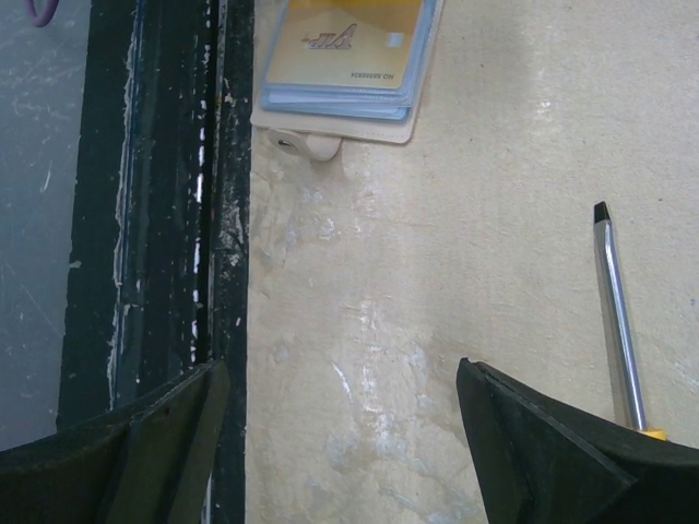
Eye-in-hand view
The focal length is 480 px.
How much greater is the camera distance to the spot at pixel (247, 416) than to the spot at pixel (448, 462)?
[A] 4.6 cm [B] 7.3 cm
[A]
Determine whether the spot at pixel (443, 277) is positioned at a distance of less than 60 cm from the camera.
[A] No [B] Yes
[B]
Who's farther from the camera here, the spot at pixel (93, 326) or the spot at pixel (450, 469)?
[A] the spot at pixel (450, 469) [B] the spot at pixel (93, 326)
[B]
